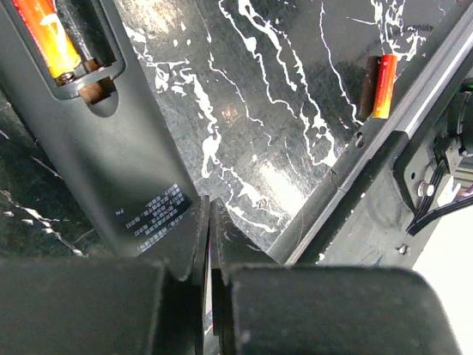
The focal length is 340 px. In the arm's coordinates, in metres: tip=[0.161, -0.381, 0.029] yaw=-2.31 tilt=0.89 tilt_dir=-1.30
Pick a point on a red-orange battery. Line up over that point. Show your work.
Red-orange battery: pixel (387, 70)
Where the gripper would land: (186, 196)
Offset right in the image ~ 0.151 m
Offset up in the image ~ 0.072 m
Image right, in the arm's axes = (cos(yaw), sin(yaw)) = (cos(-2.31), sin(-2.31)) = (-0.674, -0.739)
Image up, in the arm's axes = (-sin(yaw), cos(yaw)) = (0.739, -0.674)
Move = offset right * image right + offset up * image up = 0.151 * (-0.674, -0.739) + 0.072 * (0.739, -0.674) = (-0.049, -0.160) m
Goal = tip + move = (0.161, -0.381) + (-0.049, -0.160) = (0.112, -0.541) m
Length of the move = sqrt((-0.049)**2 + (-0.160)**2) = 0.167 m
Lined up before moving (within 0.02 m)? 0.167 >= 0.02, so no
